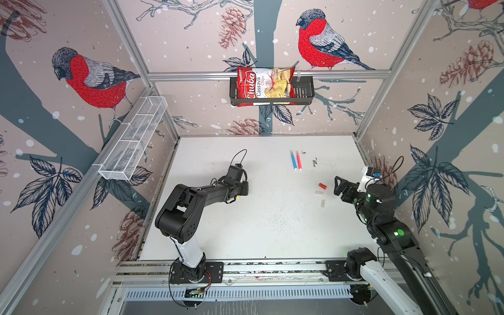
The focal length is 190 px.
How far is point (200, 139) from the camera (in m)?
1.241
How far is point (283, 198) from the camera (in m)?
0.961
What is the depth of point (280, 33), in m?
0.840
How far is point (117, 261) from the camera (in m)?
0.759
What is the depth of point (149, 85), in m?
0.964
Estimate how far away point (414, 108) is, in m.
0.807
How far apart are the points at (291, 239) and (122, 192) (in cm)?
74.4
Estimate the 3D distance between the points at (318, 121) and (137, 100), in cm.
100.1
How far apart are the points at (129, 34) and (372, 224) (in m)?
1.128
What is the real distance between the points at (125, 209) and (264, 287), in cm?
65.8
